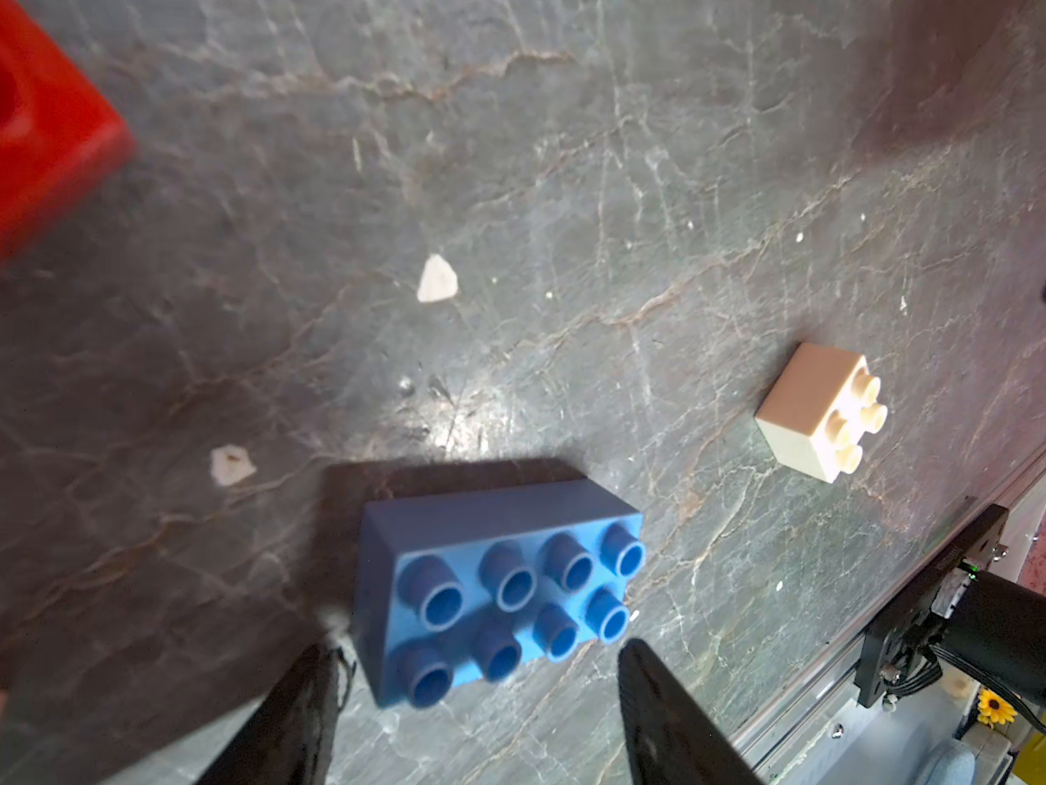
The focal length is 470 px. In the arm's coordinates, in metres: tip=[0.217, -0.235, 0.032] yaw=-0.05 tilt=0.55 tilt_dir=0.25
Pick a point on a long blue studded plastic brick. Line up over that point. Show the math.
Long blue studded plastic brick: pixel (501, 584)
Spot straight below the gripper: (477, 667)
Error right in the image: about 0.003 m
Error up in the image: about 0.019 m
Image right, in the arm's axes = (cos(yaw), sin(yaw)) = (cos(-0.05), sin(-0.05)) = (0.999, -0.050)
Image up, in the arm's axes = (-sin(yaw), cos(yaw)) = (0.050, 0.999)
Move = error right * image right + error up * image up = 0.003 * (0.999, -0.050) + 0.019 * (0.050, 0.999) = (0.004, 0.019) m
Goal = tip + move = (0.217, -0.235) + (0.004, 0.019) = (0.221, -0.216) m
Distance to move = sqrt(0.004^2 + 0.019^2) = 0.019 m
Lined up to begin with (within 0.02 m)? 0.019 < 0.02, so yes
